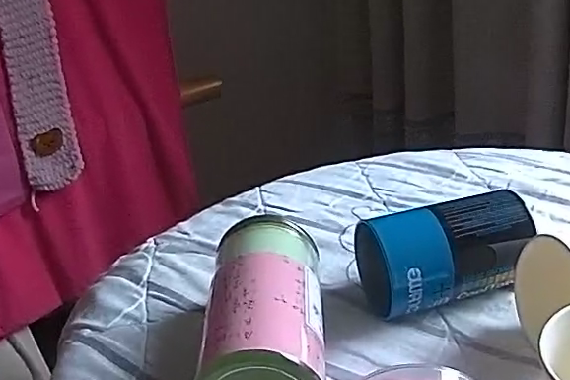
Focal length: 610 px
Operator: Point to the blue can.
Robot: (439, 252)
